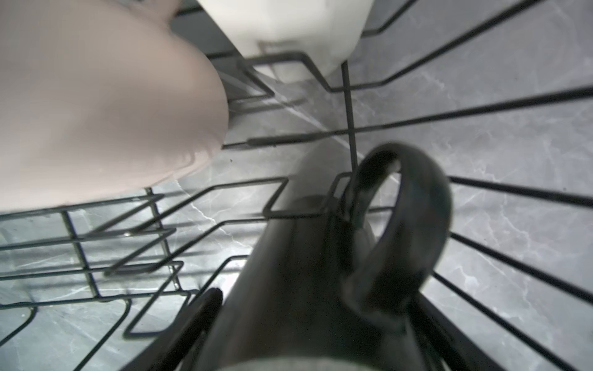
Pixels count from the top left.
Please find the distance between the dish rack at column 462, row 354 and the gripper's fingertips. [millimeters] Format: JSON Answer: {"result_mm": 56}
